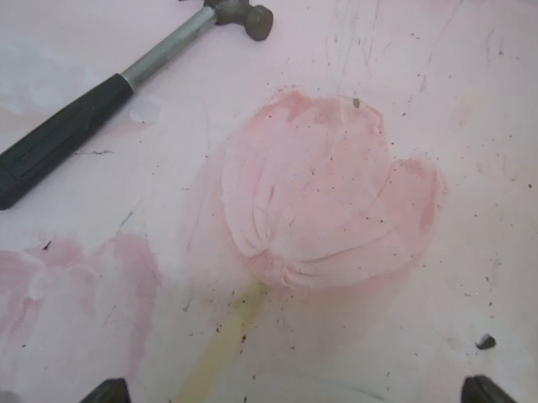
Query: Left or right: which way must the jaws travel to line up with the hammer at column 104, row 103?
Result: Left, I think.
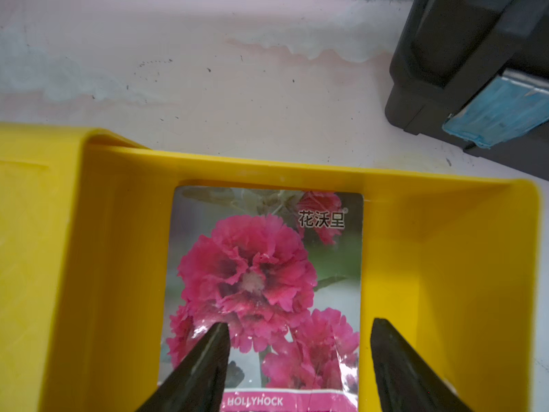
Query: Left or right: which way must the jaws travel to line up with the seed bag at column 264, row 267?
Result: Left, I think.
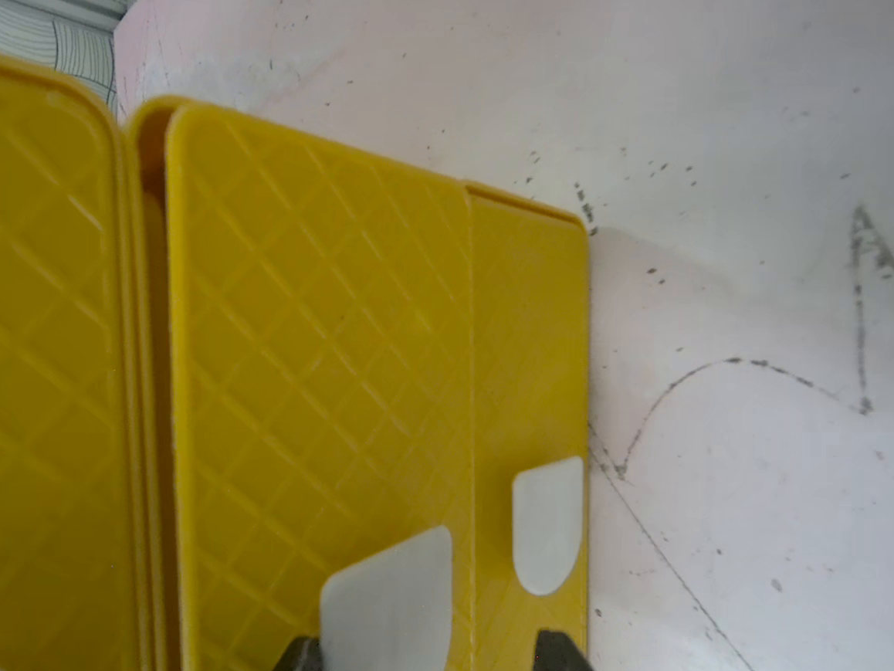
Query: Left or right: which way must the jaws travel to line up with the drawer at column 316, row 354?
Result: Left, I think.
